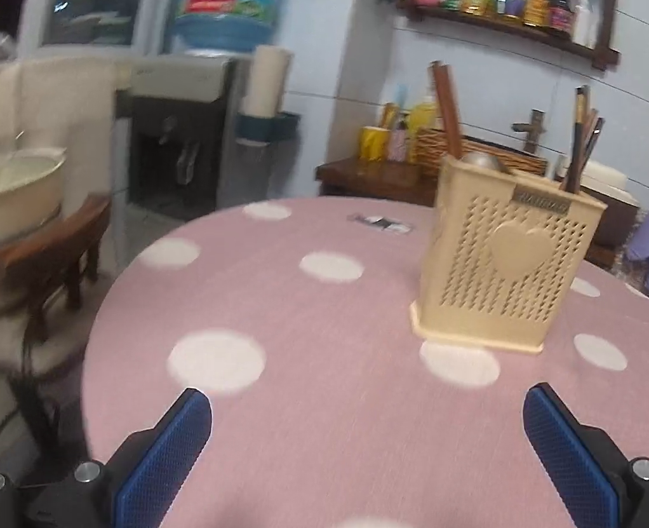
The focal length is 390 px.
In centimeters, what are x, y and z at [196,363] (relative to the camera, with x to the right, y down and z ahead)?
(-9.3, 7.0, 26.4)

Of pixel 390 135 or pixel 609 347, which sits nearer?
pixel 609 347

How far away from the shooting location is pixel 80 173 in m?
0.840

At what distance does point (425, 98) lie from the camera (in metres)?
1.212

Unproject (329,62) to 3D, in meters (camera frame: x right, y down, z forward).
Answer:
(0.003, -0.537, 0.943)

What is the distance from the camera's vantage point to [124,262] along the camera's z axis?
1069 mm

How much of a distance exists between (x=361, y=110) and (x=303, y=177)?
31.1cm

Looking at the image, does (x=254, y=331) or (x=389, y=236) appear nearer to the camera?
(x=254, y=331)

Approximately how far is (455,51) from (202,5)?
2.767ft

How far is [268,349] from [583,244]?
10.77 inches

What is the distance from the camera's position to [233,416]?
0.225 metres

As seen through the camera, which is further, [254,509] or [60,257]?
[60,257]

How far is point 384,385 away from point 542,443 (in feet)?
0.616

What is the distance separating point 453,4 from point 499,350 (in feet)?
3.865

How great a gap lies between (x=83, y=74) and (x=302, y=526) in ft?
3.328

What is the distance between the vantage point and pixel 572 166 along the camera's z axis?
0.311 meters

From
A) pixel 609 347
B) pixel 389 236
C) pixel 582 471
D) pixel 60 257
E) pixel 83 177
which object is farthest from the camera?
pixel 83 177

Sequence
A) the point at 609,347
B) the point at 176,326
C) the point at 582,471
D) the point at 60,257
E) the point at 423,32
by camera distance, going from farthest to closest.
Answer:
the point at 423,32 → the point at 60,257 → the point at 609,347 → the point at 176,326 → the point at 582,471

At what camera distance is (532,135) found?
1.061 meters

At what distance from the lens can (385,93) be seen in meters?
1.287

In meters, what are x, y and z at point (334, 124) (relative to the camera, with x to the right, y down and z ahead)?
(0.023, -0.384, 1.026)

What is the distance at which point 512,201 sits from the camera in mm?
270

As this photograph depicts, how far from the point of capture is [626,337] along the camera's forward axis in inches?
14.59
